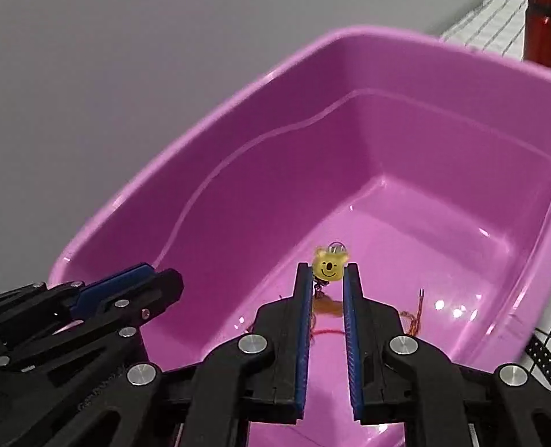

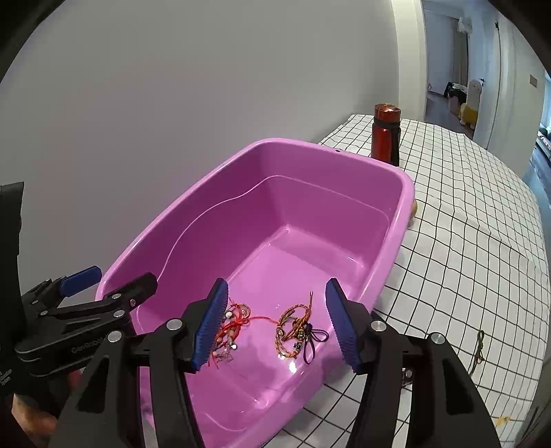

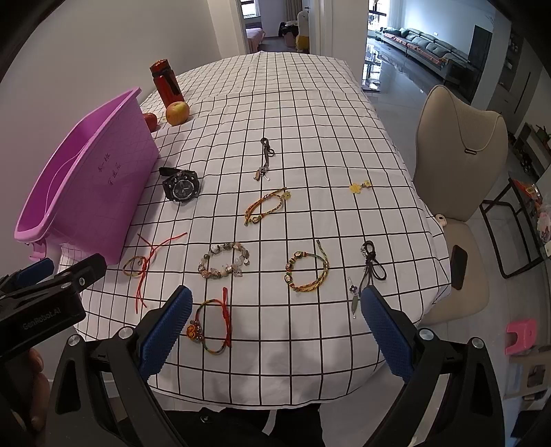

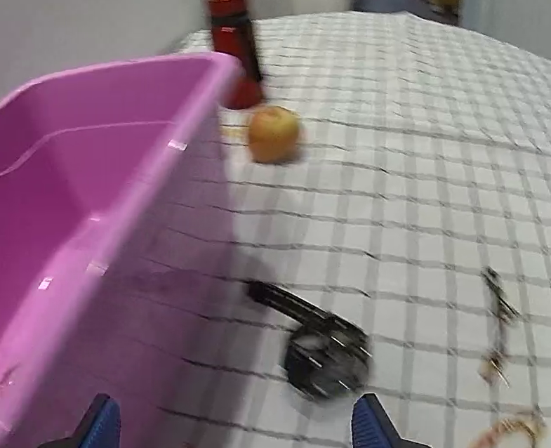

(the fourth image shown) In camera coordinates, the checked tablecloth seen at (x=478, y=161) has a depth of 0.52m.
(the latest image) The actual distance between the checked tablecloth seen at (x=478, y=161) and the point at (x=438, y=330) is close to 0.28m.
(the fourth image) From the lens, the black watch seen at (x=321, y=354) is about 0.29m away.
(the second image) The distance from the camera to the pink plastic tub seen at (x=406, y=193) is 0.19m.
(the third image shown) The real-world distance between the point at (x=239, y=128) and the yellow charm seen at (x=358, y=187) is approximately 0.30m.
